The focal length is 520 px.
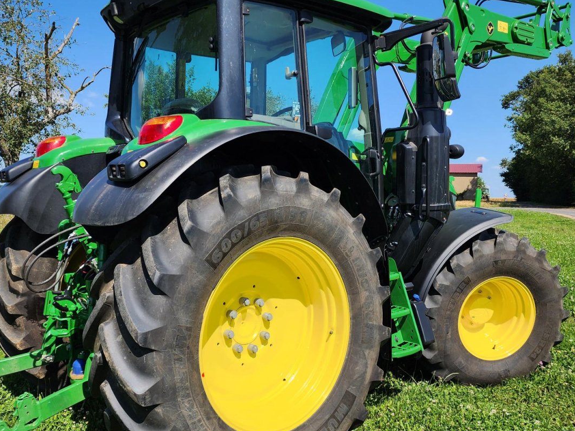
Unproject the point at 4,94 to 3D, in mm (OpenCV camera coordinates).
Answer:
(-7651, -3252, 13914)

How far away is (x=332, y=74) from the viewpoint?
11.2ft

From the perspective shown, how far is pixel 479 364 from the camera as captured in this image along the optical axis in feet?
12.4

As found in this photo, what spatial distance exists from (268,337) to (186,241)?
2.64 ft

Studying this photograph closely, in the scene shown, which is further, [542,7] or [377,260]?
[542,7]

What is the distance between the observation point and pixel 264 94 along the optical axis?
3082mm

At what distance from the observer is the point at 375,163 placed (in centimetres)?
357

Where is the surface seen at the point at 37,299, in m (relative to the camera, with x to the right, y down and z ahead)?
(-1.63, 0.55, 3.33)

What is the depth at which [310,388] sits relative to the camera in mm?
2779

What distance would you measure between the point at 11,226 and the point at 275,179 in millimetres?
2254

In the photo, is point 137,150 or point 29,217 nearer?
point 137,150

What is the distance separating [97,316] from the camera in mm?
2306

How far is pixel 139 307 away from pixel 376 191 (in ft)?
6.61

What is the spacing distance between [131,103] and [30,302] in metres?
1.47

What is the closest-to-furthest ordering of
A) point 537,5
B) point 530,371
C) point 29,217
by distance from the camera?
point 29,217, point 530,371, point 537,5

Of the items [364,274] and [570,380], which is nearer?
[364,274]

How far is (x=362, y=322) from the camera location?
2.82m

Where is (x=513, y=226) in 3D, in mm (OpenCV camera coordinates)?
(7142, 354, 16548)

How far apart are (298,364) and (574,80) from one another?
41.2 meters

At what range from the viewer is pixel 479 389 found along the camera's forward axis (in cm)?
366

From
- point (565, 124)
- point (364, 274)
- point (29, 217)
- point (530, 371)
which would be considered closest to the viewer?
point (364, 274)

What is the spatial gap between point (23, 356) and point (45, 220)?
93 cm

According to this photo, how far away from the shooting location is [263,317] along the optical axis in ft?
8.97
